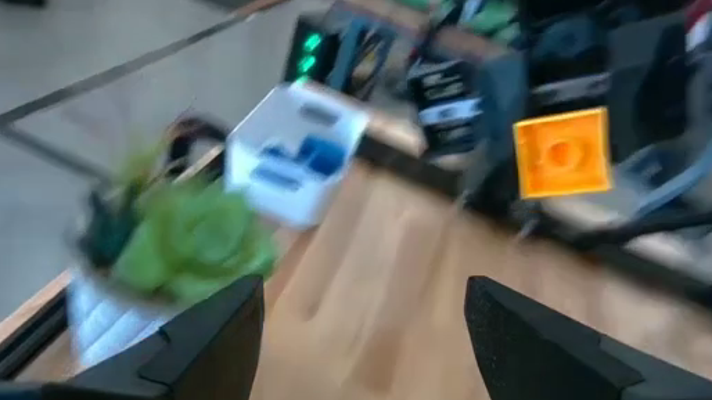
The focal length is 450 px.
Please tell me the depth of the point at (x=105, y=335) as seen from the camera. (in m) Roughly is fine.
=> Depth: 0.27 m.
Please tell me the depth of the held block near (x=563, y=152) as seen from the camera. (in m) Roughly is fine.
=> Depth: 0.21 m.
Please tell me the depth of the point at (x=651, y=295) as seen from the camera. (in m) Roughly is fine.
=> Depth: 0.68 m.
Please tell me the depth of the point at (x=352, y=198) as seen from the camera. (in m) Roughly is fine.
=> Depth: 0.63 m.
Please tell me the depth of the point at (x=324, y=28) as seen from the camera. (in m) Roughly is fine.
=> Depth: 2.41 m.
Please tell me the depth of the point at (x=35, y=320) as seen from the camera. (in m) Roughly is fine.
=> Depth: 0.34 m.
